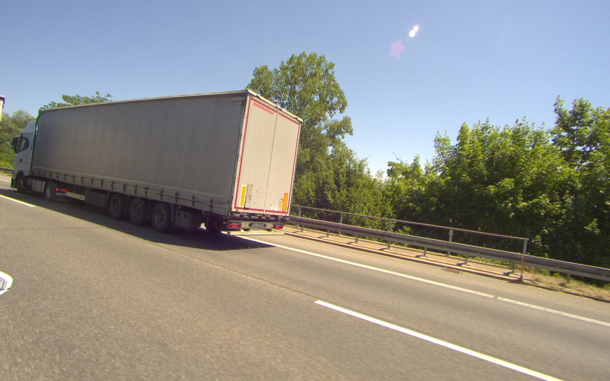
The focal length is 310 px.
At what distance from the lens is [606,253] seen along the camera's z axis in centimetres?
1144

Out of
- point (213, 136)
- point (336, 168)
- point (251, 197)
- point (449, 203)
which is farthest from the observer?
point (336, 168)

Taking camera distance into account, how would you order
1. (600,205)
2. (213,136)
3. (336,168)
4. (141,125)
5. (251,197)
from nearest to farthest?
(251,197)
(213,136)
(141,125)
(600,205)
(336,168)

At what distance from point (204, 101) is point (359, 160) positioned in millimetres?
9824

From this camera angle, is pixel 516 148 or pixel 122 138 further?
pixel 516 148

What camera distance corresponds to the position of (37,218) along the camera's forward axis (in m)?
9.01

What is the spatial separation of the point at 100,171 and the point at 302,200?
7.88m

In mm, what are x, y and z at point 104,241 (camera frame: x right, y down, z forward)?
(-4555, 927, 7054)

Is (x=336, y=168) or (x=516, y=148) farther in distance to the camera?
(x=336, y=168)

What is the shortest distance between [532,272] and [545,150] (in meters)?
6.88

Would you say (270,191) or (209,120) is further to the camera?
(209,120)

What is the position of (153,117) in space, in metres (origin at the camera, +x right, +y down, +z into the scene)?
(-4.89, -2.50, 10.01)

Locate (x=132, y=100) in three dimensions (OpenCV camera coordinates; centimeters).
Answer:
(-592, -325, 1069)

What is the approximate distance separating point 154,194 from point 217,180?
2.65 m

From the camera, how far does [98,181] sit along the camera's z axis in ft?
37.7

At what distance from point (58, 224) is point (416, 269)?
10.1m

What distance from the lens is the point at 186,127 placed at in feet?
29.6

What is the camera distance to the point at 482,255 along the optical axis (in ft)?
32.8

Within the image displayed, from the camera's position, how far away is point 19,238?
6.27 meters

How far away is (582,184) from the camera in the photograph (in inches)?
528

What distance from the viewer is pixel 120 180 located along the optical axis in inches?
424

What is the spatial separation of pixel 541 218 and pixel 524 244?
1.46m

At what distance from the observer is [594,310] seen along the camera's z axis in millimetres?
6856
